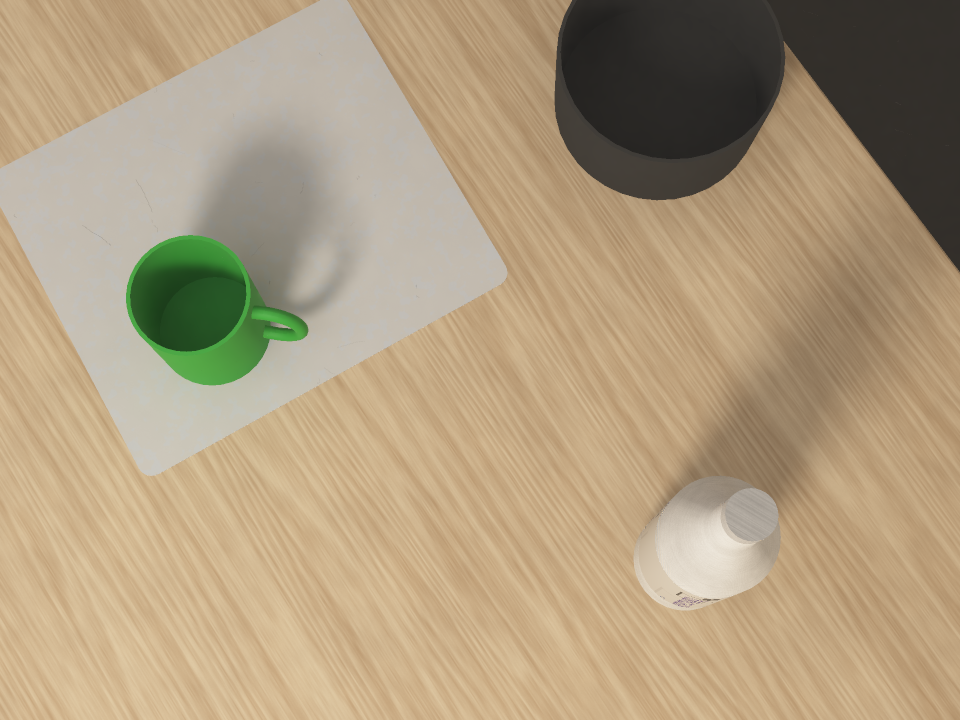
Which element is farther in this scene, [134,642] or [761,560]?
[134,642]

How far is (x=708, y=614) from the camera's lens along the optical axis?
115.3cm

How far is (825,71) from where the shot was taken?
6.940 ft

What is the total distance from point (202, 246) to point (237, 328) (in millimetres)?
74

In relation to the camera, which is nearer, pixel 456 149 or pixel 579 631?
pixel 579 631

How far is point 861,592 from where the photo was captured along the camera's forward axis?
3.793 feet

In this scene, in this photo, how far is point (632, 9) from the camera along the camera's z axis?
4.094ft

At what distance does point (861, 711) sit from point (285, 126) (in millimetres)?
633

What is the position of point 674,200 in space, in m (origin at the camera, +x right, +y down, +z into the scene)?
(0.154, -0.126, 1.221)

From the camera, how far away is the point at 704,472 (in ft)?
3.857

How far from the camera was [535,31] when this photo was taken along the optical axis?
1.252 m

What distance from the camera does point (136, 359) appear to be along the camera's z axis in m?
1.194

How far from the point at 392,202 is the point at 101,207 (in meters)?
0.230

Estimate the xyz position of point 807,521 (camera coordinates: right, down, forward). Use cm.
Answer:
(24.8, 12.2, 116.7)

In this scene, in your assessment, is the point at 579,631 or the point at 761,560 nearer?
the point at 761,560

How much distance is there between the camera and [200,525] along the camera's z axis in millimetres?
1168

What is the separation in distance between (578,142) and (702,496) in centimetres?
34.5
